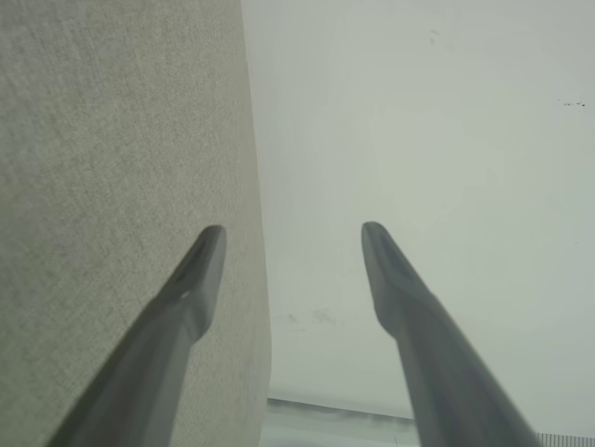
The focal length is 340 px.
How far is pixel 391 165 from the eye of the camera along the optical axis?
0.640m

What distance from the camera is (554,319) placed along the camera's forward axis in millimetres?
786

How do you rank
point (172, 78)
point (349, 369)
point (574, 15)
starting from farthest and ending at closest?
point (349, 369) → point (574, 15) → point (172, 78)

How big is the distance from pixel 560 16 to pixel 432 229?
16.73 inches

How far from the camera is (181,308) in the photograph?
0.256ft

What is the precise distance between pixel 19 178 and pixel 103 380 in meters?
0.087

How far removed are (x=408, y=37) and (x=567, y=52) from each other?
0.250 m

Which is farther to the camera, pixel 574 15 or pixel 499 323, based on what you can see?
pixel 499 323

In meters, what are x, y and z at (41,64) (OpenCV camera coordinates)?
(-0.088, -0.055, 0.112)

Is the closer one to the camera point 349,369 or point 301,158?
point 301,158

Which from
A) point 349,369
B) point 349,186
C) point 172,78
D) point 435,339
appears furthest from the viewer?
point 349,369

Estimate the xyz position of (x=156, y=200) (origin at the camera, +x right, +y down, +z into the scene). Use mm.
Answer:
(-77, -13, 185)

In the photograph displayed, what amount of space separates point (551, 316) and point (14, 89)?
3.351 ft

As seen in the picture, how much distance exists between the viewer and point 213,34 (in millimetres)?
234

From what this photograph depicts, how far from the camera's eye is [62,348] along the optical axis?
0.139 m

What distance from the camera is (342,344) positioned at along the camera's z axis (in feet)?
3.271

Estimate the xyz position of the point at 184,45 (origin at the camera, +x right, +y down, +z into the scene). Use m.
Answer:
(-0.068, -0.107, 0.197)

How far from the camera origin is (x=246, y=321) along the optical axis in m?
0.374

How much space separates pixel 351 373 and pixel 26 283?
1098 mm

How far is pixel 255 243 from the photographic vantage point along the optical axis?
373mm

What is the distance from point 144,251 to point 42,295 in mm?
57

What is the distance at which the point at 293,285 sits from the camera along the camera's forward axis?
0.880m

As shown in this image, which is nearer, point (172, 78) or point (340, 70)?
point (172, 78)
